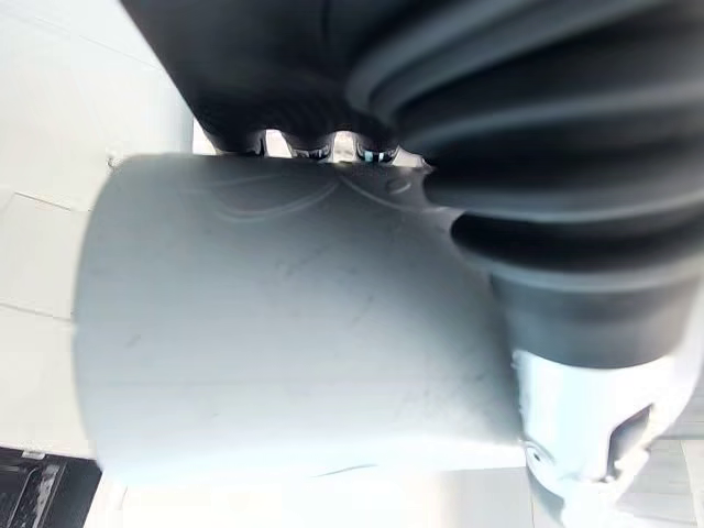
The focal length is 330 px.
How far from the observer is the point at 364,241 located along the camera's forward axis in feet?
0.276

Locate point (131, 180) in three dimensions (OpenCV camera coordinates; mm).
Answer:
(-59, -23, 85)

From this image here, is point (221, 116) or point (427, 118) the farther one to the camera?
point (221, 116)

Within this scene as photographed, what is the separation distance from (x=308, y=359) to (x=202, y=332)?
0.081ft

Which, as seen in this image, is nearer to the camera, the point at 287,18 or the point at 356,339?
the point at 287,18

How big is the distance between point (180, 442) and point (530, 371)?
7.9 centimetres

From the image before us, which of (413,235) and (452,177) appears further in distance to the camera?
(413,235)

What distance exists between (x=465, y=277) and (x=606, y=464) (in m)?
0.049

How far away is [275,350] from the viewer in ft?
0.248

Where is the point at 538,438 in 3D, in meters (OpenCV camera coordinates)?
(0.041, 0.038, 0.076)

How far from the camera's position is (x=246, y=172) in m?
0.089

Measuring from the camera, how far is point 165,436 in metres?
0.074

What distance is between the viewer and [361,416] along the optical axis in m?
0.077

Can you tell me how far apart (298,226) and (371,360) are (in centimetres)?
3.7

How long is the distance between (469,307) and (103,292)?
0.086 meters

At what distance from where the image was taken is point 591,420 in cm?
6.5

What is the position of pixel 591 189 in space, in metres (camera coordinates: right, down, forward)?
(0.034, -0.012, 0.048)

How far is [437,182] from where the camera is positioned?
6.8 cm

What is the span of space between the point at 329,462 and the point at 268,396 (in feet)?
0.079

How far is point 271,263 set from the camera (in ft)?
0.263

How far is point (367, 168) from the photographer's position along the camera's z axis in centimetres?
9.3
